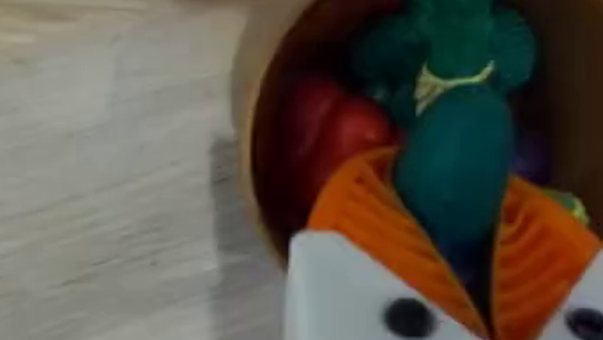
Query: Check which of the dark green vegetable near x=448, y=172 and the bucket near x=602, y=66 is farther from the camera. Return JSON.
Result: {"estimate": "bucket"}
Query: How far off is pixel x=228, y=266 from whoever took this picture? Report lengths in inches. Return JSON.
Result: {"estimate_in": 12.1}
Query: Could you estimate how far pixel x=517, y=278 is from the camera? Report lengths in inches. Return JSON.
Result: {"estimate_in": 5.7}
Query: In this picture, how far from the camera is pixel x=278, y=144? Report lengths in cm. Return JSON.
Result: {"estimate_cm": 26.1}
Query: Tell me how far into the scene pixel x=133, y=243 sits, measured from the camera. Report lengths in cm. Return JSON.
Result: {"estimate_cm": 30.0}
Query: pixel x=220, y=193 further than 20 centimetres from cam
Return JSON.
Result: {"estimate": true}
